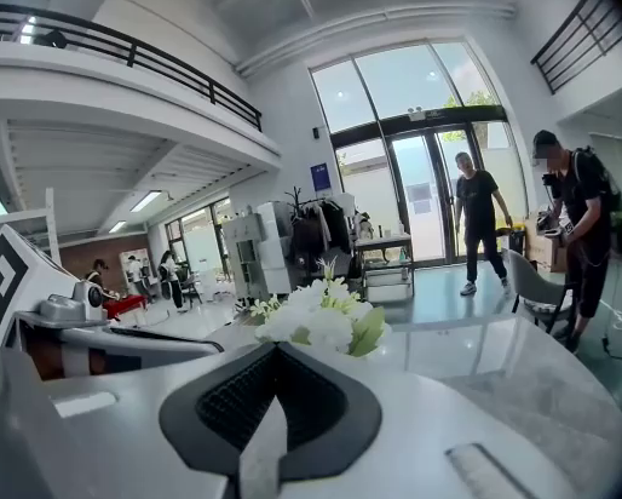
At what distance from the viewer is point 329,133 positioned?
3118 mm

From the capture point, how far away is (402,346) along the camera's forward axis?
0.461m

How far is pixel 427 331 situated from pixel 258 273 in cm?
309.4

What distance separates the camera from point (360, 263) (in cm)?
271.4

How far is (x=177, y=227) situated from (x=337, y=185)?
14.107 feet

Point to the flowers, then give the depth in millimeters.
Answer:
[321,313], 157 millimeters

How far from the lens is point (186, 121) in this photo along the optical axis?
4.717 feet

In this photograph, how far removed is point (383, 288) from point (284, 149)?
2.974m

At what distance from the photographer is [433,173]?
281.7cm

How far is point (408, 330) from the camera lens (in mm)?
533

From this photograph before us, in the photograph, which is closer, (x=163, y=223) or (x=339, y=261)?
(x=339, y=261)

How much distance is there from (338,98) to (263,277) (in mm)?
3719

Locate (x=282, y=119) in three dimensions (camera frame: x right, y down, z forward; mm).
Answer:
(-477, -2552, 3136)

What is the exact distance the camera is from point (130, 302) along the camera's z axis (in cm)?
219.8

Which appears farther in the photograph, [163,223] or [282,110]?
[163,223]

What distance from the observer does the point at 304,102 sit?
2980mm

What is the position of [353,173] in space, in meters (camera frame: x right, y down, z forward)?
(0.804, -1.370, 3.236)

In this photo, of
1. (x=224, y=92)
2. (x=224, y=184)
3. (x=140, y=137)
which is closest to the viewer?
(x=140, y=137)
